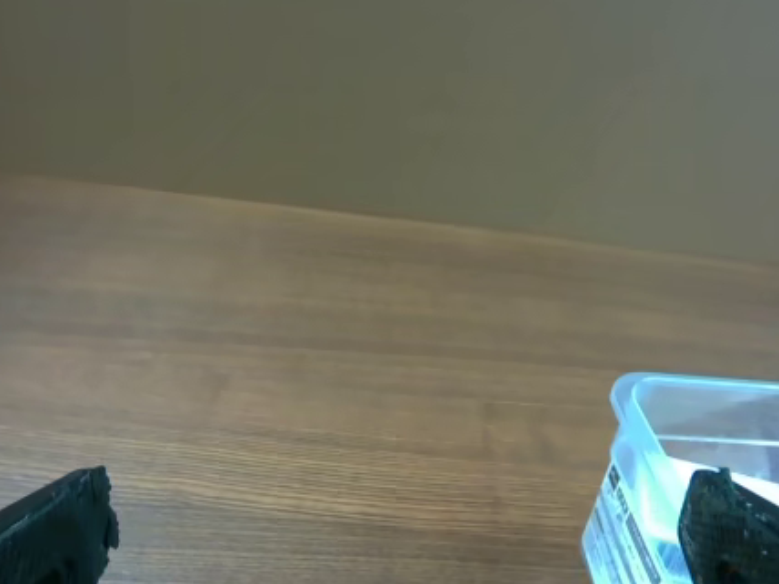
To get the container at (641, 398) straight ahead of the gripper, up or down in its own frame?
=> down
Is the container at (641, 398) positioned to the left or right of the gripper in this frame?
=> right
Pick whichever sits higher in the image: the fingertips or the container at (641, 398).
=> the container at (641, 398)
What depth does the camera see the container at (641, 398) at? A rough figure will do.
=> 255 millimetres
